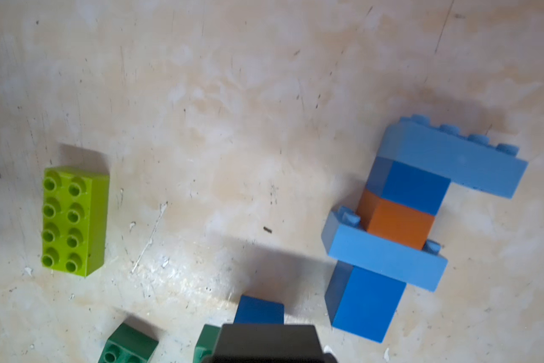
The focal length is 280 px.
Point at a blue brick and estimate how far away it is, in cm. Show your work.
Pixel: (363, 295)
Endpoints: (350, 332), (372, 271)
Size in the image = √((372 - 350)² + (332 - 271)²) = 65 px
Real size ≈ 3.7 cm
Distance from the camera = focal length × real size / size in the image = 280 × 3.7 / 65 = 15.9 cm
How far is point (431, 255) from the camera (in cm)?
15.7
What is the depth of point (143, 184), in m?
0.196
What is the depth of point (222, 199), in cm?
19.3
